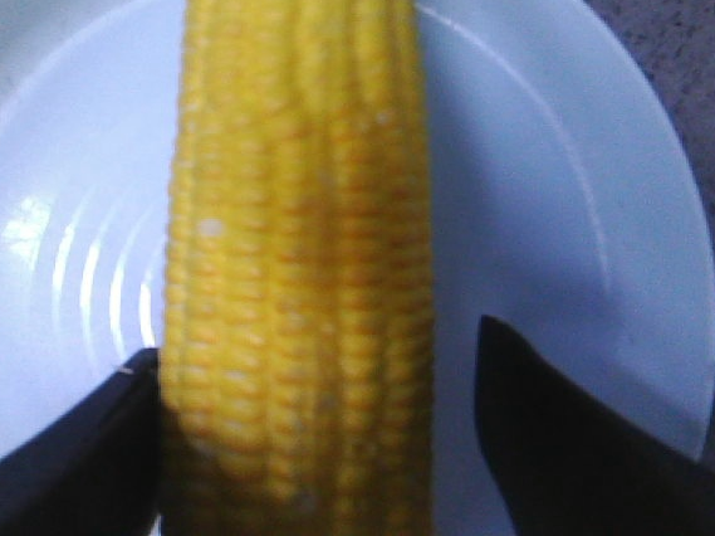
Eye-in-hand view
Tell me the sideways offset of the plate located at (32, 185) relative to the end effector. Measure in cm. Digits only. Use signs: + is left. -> 6.8
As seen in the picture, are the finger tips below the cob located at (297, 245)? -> yes
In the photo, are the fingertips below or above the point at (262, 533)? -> above
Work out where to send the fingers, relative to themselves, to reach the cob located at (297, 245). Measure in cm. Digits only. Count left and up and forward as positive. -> 0.6, 3.5, -1.4
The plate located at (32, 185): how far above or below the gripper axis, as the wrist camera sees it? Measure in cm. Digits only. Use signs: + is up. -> 2.8
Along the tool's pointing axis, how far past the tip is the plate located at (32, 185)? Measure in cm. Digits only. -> 3.7
